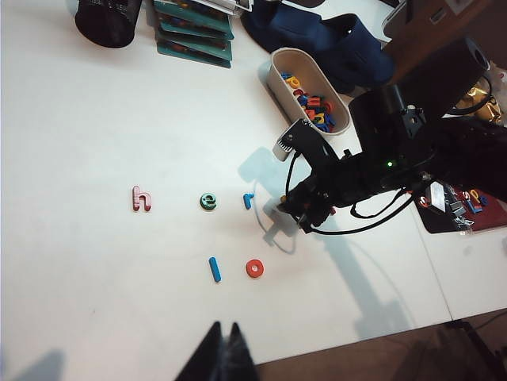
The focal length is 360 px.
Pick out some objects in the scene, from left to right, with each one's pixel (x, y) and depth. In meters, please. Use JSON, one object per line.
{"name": "black mesh cup", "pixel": [106, 23], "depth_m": 0.524}
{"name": "green card pack", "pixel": [167, 23], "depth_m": 0.581}
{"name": "green card pack", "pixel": [174, 49], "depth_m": 0.600}
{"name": "beige plastic bin", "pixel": [297, 62], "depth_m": 0.691}
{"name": "dark blue cloth", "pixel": [346, 52], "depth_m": 0.687}

